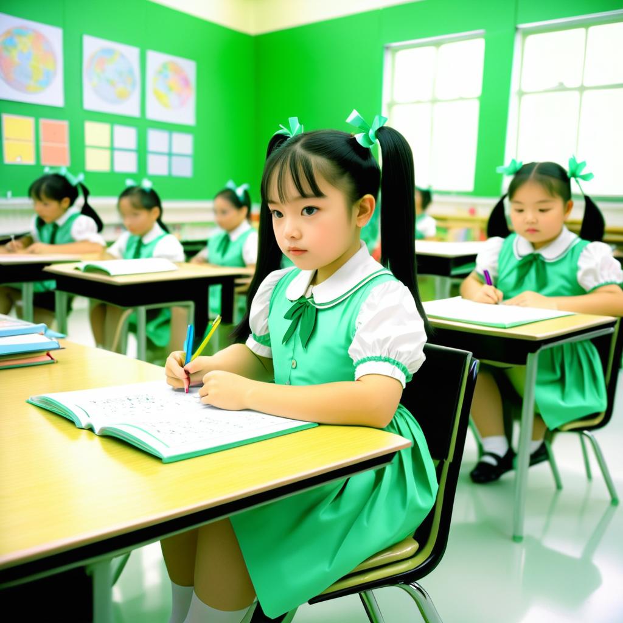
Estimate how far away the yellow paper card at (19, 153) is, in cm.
531.2
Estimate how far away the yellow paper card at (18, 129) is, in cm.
527.3
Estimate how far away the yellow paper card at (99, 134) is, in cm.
584.4
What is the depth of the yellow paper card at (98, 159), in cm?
589.1
